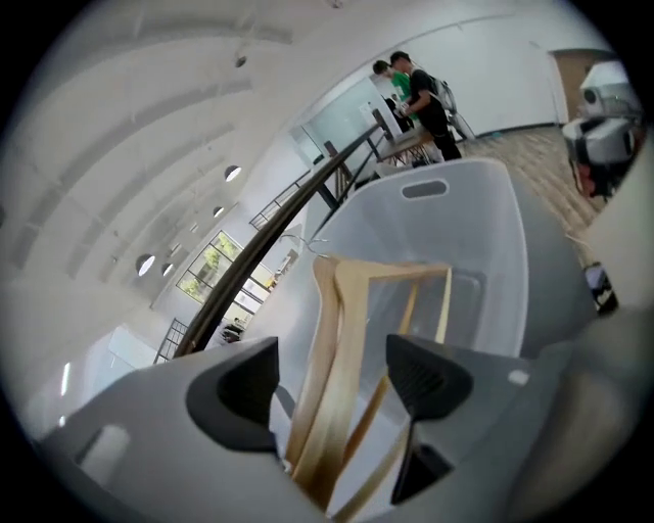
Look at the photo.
**From where this photo was taken, how far away is the spot at pixel (220, 146) in feet? No need to be exact. Tell me briefly.**
The spot at pixel (220, 146) sits 11 feet from the camera.

**What's the depth to the spot at pixel (221, 160) in feet? No need to be exact. Answer in a sentence.**
The camera is separated from the spot at pixel (221, 160) by 13 feet.

**How much distance lies between the spot at pixel (221, 160) and the spot at pixel (220, 146), point to point in feet? No need to be exact. Answer in a sentence.**
The distance of the spot at pixel (221, 160) from the spot at pixel (220, 146) is about 2 feet.

